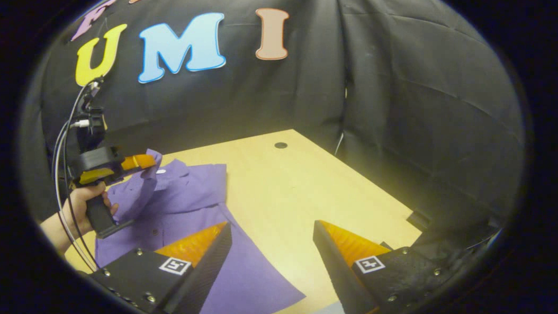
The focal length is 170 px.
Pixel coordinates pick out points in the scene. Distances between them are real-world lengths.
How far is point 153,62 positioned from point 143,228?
0.626 m

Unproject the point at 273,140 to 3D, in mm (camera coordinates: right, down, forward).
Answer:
(-21, -80, 731)

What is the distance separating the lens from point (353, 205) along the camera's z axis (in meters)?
0.391

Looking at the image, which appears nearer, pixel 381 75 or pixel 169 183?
pixel 169 183

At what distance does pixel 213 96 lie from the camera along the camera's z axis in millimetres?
587

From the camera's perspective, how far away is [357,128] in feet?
2.447

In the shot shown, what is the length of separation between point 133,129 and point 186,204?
1.532ft

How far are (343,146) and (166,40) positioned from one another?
99.2 centimetres

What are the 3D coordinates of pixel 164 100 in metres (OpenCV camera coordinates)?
(-0.431, -0.241, 0.505)

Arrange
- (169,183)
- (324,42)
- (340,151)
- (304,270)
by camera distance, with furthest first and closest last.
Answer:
(340,151) → (324,42) → (169,183) → (304,270)

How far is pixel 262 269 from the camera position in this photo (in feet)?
0.795

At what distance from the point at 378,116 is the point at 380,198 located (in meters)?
0.431

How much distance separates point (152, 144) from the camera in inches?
22.26

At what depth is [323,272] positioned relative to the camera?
0.237 metres

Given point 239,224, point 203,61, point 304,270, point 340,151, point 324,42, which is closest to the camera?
point 304,270

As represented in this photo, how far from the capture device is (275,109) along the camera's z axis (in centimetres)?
75.0

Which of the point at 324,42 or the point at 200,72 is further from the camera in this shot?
the point at 324,42

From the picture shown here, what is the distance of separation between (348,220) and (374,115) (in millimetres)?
544

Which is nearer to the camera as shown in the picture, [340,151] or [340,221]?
[340,221]

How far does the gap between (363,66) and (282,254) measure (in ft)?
2.656

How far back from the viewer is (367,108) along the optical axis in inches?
26.07

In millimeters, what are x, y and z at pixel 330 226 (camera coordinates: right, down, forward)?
(43, 65, 125)

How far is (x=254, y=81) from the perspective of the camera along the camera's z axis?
2.063 ft
